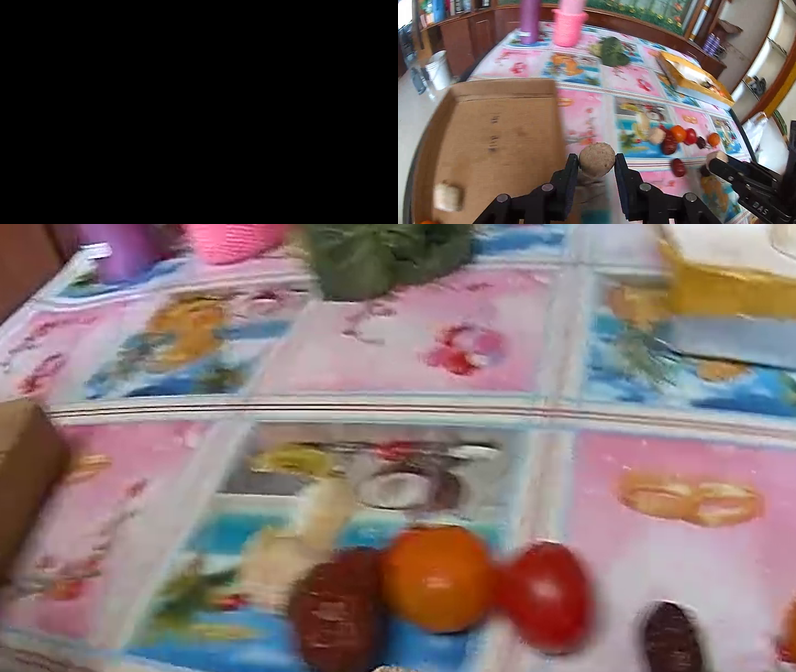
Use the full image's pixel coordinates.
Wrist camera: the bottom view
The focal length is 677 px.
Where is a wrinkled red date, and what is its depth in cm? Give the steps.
Pixel: (337, 628)
Edge pixels: (288, 628), (389, 606)
Span in pixels = √((389 - 288)² + (628 - 606)²) = 103 px
Real span ≈ 3.1 cm
Distance = focal length × real span / span in pixels = 677 × 3.1 / 103 = 20.4 cm
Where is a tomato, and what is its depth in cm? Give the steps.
Pixel: (545, 595)
Edge pixels: (514, 555), (586, 642)
Span in pixels = √((586 - 514)² + (642 - 555)²) = 113 px
Real span ≈ 3.3 cm
Distance = focal length × real span / span in pixels = 677 × 3.3 / 113 = 19.8 cm
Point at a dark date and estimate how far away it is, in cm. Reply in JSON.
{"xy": [673, 645], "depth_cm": 17.5}
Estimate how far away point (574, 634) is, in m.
0.186
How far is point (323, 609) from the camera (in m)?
0.196
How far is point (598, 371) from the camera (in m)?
0.283
